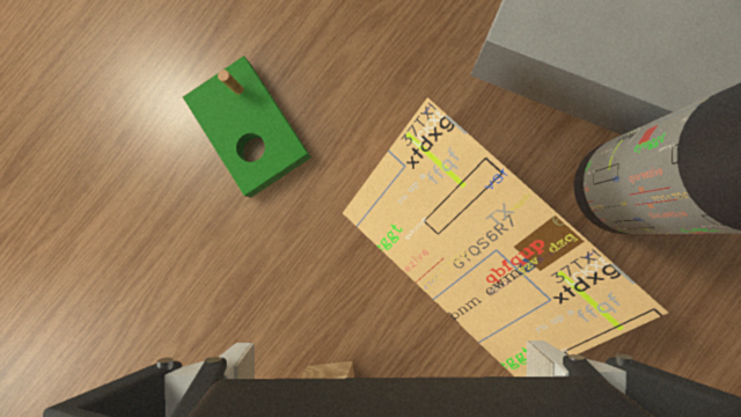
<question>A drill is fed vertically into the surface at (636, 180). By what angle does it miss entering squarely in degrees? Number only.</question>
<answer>90</answer>
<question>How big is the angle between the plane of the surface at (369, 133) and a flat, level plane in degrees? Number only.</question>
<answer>0</answer>
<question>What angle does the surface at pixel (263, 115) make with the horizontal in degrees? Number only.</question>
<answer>0</answer>
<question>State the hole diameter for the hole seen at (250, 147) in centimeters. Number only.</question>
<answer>1.9</answer>
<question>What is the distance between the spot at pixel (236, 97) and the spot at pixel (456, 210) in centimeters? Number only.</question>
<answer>16.1</answer>
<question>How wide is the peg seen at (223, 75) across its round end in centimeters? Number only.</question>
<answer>0.7</answer>
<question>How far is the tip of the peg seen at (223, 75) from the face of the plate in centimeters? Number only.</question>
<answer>2.5</answer>
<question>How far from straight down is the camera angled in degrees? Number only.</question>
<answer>5</answer>
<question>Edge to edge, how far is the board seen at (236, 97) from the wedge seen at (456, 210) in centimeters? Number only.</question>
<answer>4.1</answer>
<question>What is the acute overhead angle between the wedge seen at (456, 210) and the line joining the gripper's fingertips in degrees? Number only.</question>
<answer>44</answer>
